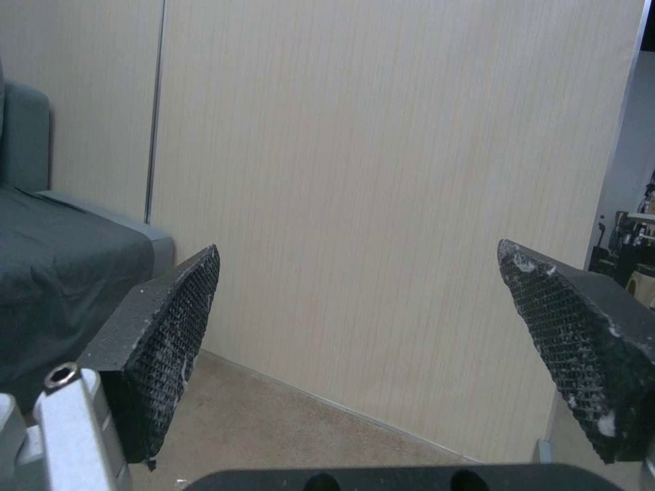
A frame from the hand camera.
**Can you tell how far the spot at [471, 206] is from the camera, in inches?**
Roughly 31.1 in from the viewpoint.

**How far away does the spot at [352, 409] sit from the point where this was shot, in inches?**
37.3 in or so.

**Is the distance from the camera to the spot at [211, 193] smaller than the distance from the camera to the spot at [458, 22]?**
Nope.

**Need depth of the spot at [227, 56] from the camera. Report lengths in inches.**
Its depth is about 35.9 in.

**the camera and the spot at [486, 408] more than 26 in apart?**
Yep.

